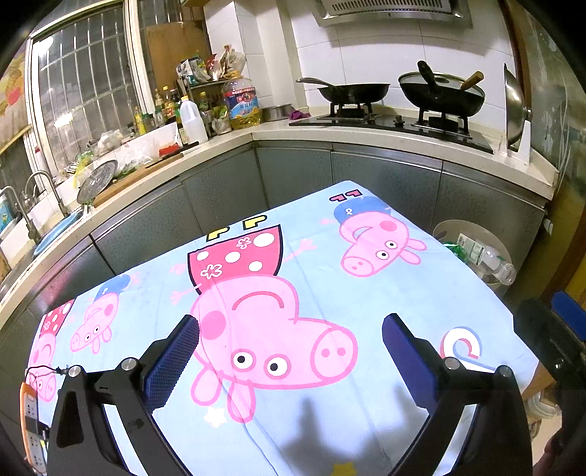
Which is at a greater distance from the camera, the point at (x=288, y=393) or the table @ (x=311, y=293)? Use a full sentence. In terms of distance to the camera, between the point at (x=288, y=393) and the table @ (x=311, y=293) the larger belongs to the table @ (x=311, y=293).
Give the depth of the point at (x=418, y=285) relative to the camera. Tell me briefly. The point at (x=418, y=285) sits 30.7 centimetres from the camera.
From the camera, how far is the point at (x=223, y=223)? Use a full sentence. Relative to the camera, the point at (x=223, y=223) sits at a depth of 94.5 centimetres.
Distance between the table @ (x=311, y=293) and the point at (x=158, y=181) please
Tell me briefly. Straight-line distance, the table @ (x=311, y=293) to the point at (x=158, y=181): 65.8 centimetres.
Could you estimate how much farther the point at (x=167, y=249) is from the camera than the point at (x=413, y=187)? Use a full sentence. The depth of the point at (x=167, y=249) exceeds that of the point at (x=413, y=187) by 16.9 centimetres.
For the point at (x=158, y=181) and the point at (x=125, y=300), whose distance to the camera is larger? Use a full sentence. In this photo, of the point at (x=158, y=181) and the point at (x=125, y=300), the more distant one is the point at (x=158, y=181).
